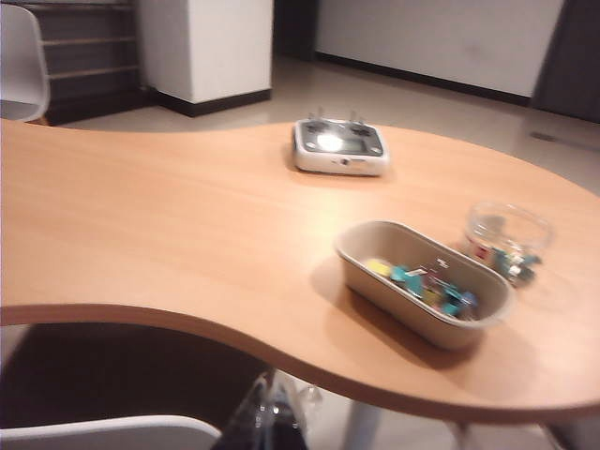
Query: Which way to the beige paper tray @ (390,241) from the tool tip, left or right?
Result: right
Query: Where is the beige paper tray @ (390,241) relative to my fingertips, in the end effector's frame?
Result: 10.6 cm to the right / 18.8 cm down / 38.2 cm forward
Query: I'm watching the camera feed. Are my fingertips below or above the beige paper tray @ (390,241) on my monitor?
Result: below
